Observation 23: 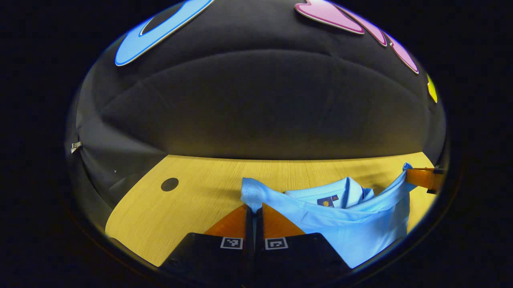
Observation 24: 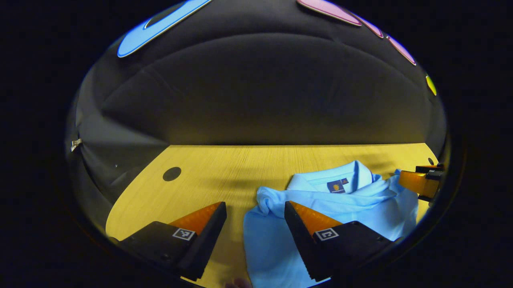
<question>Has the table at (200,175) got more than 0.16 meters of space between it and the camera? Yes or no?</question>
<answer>yes</answer>
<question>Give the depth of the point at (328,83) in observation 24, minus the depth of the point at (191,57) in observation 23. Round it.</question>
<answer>0.03 meters</answer>
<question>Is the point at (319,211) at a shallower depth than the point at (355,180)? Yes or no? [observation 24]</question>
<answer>yes</answer>
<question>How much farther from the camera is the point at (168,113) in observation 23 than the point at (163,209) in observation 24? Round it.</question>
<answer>0.05 meters</answer>
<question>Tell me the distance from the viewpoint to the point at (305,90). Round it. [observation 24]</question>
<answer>approx. 0.17 meters</answer>
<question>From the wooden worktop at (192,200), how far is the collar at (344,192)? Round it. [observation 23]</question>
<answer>approx. 0.29 meters</answer>
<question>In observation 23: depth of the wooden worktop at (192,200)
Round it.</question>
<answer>approx. 0.21 meters</answer>
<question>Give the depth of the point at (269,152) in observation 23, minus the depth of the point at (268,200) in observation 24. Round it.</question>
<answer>0.11 meters</answer>
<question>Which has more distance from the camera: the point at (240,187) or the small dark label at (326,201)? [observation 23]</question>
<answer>the point at (240,187)</answer>
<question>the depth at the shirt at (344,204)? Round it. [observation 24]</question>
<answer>approx. 0.14 meters</answer>
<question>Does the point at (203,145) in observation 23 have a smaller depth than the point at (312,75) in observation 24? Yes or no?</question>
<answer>no</answer>
